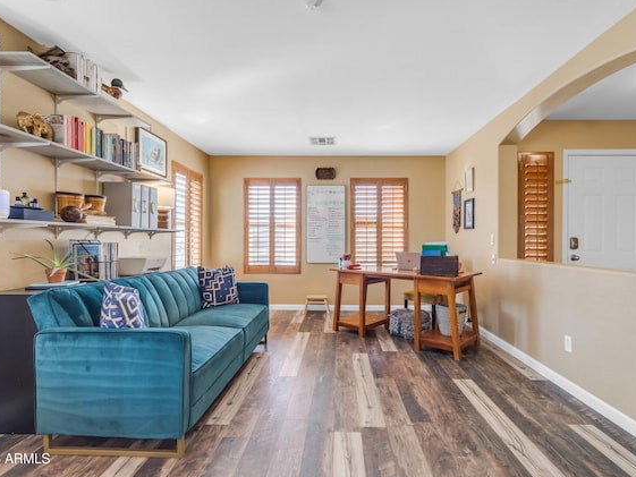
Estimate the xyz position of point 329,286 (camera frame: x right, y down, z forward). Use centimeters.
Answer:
(19, 75, 545)

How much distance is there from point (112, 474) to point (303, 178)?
433 cm

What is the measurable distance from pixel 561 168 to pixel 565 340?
2.06 m

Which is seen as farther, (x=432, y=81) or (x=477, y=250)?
(x=477, y=250)

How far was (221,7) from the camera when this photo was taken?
202 centimetres

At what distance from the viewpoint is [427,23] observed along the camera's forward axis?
209cm

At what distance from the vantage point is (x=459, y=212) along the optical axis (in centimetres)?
470

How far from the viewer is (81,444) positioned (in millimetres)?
1994

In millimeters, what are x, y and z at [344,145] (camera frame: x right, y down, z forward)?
(373, -1299, 4840)

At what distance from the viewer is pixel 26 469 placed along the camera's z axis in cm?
179

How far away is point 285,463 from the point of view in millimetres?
1790

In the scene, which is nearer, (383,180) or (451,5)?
(451,5)

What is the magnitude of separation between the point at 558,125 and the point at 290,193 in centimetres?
358

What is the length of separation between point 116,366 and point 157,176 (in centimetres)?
204

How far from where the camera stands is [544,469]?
66.3 inches

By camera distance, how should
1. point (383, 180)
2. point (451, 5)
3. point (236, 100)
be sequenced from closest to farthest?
1. point (451, 5)
2. point (236, 100)
3. point (383, 180)

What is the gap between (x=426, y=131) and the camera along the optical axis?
4.19m

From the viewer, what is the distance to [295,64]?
261 centimetres

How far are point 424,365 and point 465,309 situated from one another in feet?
3.00

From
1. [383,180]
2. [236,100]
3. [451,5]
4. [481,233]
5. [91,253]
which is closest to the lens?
[451,5]

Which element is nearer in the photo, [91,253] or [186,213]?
[91,253]

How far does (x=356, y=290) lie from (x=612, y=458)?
3.86 meters

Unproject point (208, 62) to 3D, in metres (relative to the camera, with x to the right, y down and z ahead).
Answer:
(-0.82, -1.32, 2.65)
